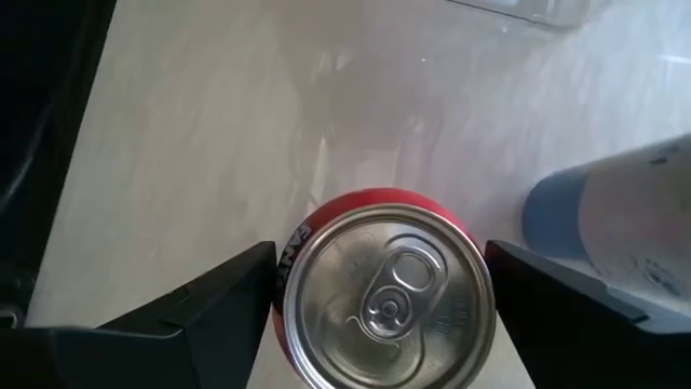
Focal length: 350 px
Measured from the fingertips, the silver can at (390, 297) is 1.0 inches away.
